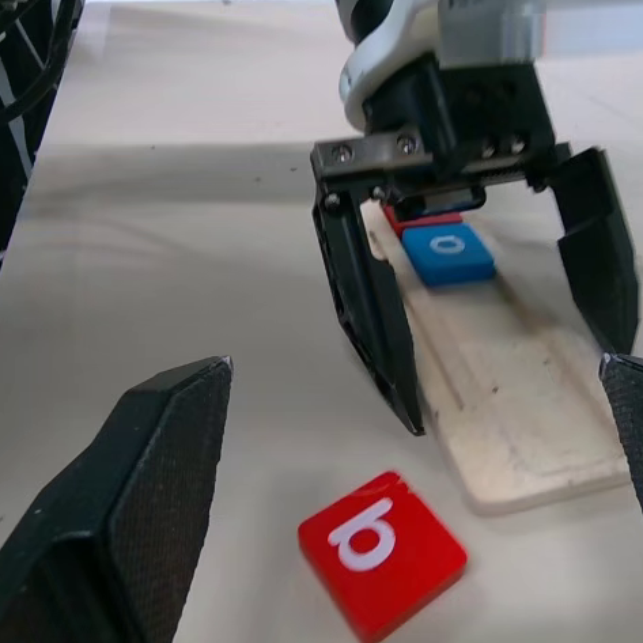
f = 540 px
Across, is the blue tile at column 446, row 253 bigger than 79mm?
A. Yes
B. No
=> B
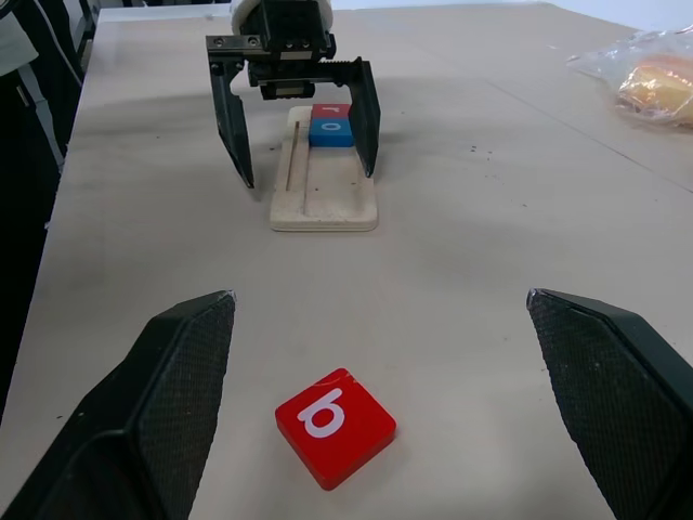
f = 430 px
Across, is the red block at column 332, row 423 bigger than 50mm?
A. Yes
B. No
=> B
